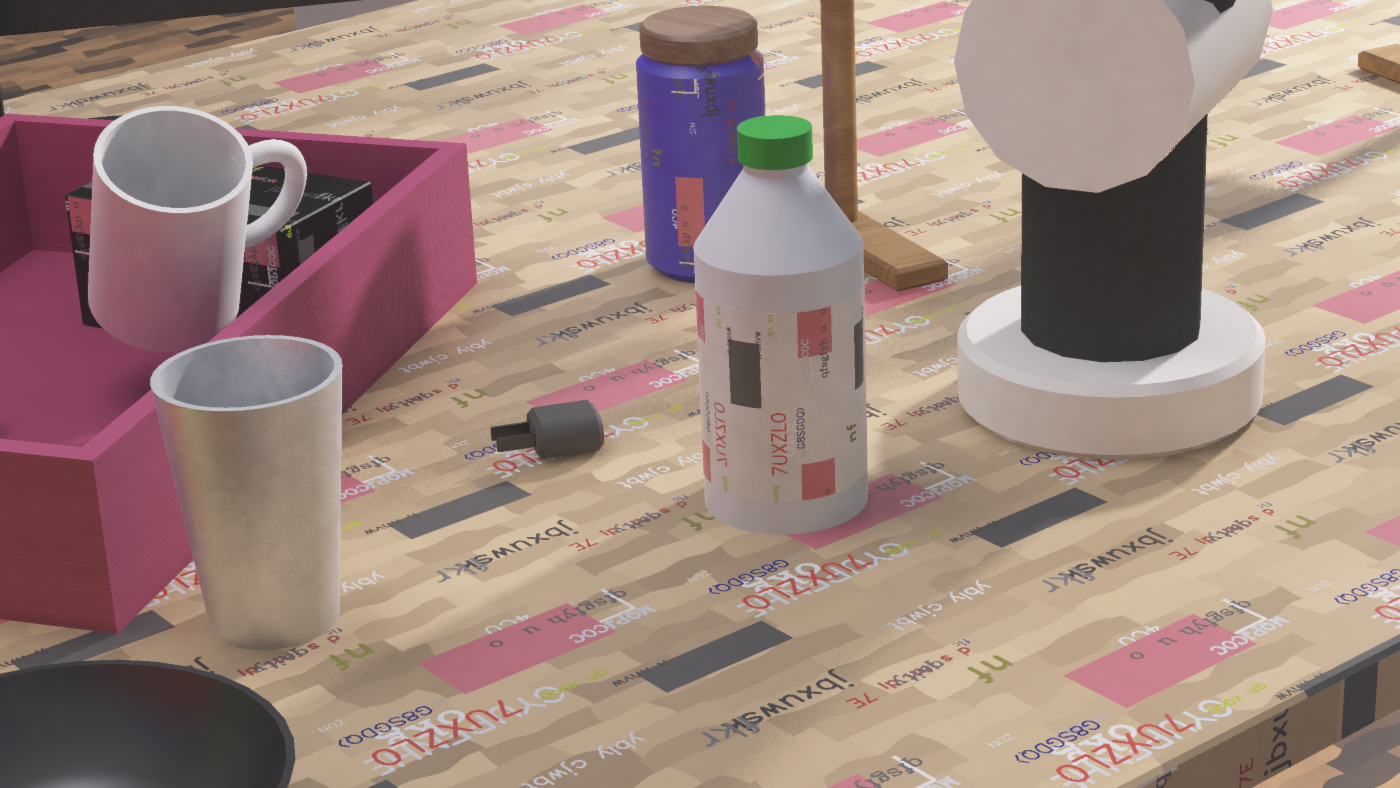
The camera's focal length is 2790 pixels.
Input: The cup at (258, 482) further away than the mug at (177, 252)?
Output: No
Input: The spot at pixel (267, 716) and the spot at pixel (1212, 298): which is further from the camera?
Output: I think the spot at pixel (1212, 298).
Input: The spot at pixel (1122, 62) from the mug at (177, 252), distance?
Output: Best guess: 41cm.
